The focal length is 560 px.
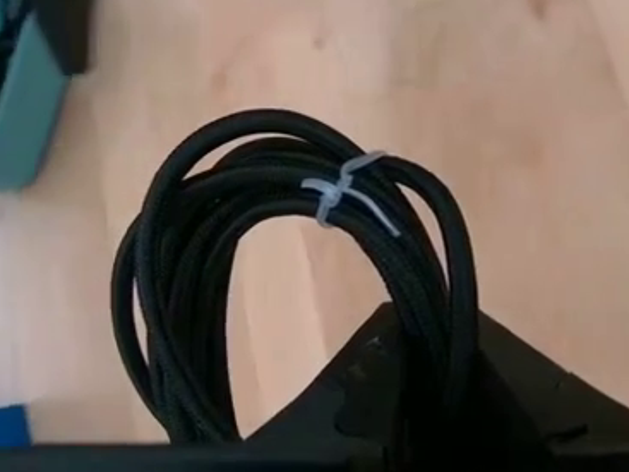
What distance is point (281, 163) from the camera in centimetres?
10.5

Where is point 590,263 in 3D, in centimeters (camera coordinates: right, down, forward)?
(13.5, 1.3, 25.8)

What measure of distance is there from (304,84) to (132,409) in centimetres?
23.2

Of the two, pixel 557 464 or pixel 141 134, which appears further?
pixel 141 134

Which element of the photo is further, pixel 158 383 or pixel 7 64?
pixel 7 64

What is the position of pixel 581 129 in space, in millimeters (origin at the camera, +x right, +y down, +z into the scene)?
(136, -54, 268)

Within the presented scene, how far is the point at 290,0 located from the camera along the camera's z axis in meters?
0.358

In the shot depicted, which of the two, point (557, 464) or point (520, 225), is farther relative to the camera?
point (520, 225)

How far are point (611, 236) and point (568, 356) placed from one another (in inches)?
2.44

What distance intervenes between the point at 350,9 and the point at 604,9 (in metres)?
0.145

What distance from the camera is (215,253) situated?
0.112 meters

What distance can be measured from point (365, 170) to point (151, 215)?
4.1cm

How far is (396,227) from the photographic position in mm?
98

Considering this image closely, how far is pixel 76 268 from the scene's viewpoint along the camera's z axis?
0.406 m

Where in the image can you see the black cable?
(288, 296)

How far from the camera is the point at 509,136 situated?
28.4cm

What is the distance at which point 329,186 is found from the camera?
0.100m

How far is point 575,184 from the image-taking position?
0.266 m
